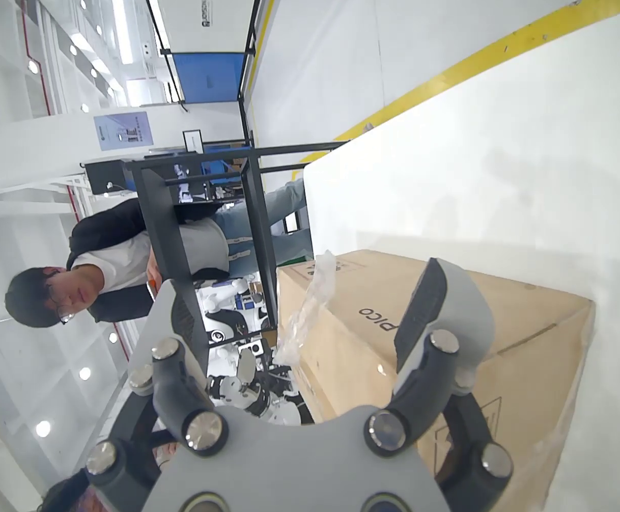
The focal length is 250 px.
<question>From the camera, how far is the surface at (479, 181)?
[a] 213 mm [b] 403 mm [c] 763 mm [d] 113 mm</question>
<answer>[a]</answer>
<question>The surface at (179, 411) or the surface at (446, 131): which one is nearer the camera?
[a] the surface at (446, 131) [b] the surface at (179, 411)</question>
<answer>[b]</answer>
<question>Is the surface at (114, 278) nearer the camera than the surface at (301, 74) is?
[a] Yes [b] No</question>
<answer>[a]</answer>
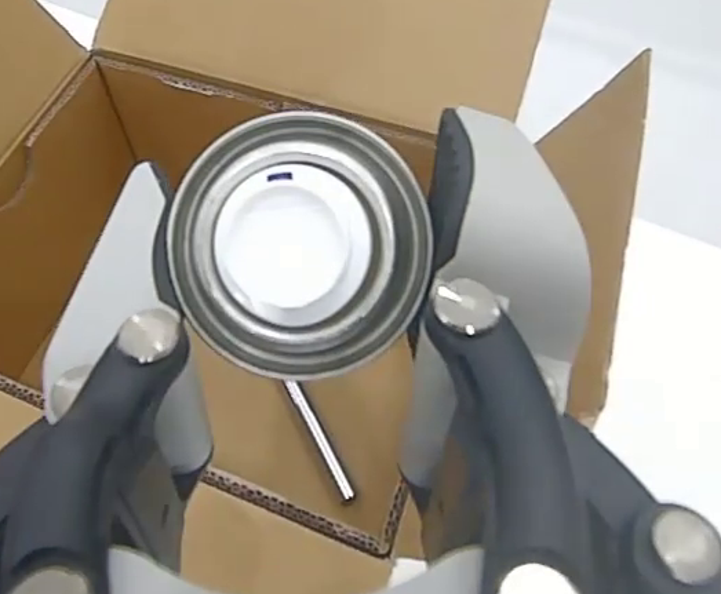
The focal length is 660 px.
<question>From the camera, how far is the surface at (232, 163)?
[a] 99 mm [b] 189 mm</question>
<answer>[a]</answer>
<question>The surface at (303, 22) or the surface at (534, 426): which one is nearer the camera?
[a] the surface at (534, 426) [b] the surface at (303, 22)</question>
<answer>[a]</answer>
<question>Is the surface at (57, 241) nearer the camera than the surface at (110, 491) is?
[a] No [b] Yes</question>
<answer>[a]</answer>
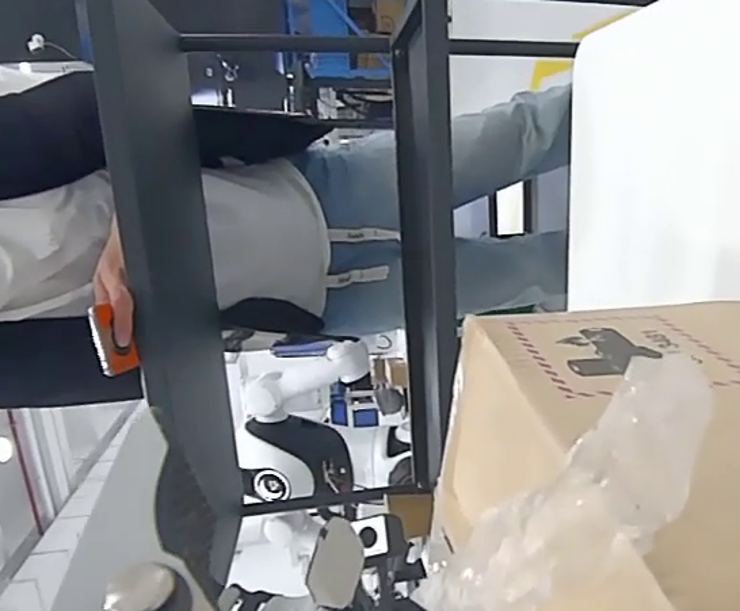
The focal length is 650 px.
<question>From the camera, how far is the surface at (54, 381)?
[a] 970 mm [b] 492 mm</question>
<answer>[a]</answer>
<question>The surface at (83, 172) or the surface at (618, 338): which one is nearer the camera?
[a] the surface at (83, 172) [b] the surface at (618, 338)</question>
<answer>[b]</answer>
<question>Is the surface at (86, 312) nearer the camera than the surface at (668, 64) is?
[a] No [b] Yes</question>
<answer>[a]</answer>
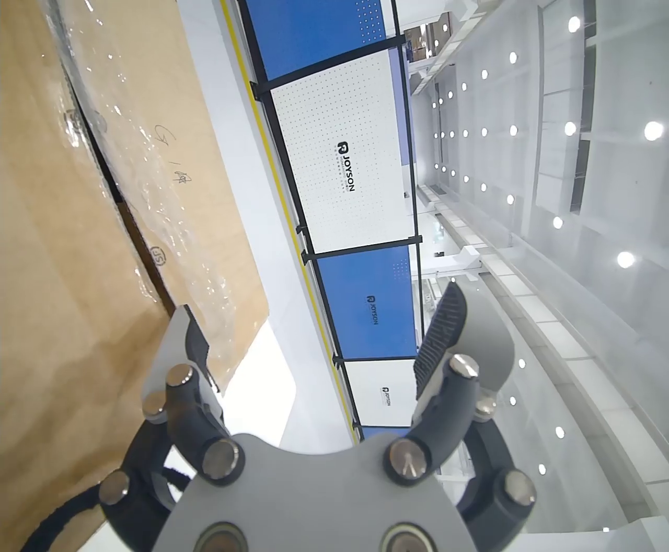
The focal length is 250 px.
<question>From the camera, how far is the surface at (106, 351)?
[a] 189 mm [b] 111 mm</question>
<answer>[b]</answer>
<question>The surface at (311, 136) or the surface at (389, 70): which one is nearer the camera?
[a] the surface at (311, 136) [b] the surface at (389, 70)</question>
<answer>[b]</answer>
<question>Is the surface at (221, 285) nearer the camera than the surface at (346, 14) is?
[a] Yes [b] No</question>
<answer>[a]</answer>
